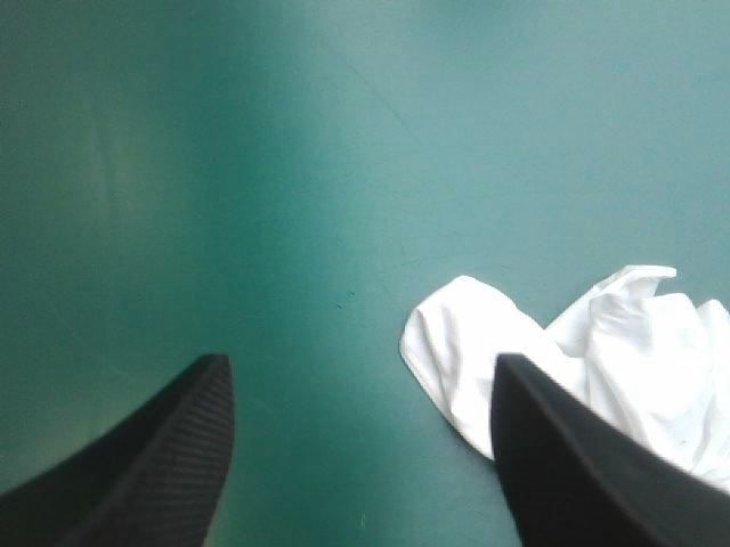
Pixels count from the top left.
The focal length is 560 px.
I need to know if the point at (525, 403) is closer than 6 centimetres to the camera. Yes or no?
No.
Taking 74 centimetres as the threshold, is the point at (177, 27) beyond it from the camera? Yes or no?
No.
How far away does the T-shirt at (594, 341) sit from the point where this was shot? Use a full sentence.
From the look of it, the T-shirt at (594, 341) is 37.7 centimetres from the camera.
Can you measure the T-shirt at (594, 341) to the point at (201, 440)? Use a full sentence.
The segment joining the T-shirt at (594, 341) and the point at (201, 440) has a length of 33.5 centimetres.
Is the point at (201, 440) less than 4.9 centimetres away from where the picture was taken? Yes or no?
No.
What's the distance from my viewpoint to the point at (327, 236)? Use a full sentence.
In camera coordinates, the point at (327, 236) has a depth of 40.8 centimetres.
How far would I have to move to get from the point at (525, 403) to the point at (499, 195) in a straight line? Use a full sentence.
The distance separating the point at (525, 403) and the point at (499, 195) is roughly 33.2 centimetres.
